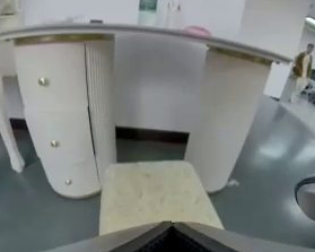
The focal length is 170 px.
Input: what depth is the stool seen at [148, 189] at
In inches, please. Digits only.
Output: 14.7
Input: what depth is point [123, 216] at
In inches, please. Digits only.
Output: 12.1
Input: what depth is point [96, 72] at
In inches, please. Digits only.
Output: 22.3
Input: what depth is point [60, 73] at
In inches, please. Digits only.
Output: 19.3
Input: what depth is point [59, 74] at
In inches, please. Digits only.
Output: 19.3
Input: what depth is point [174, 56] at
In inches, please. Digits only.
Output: 39.3
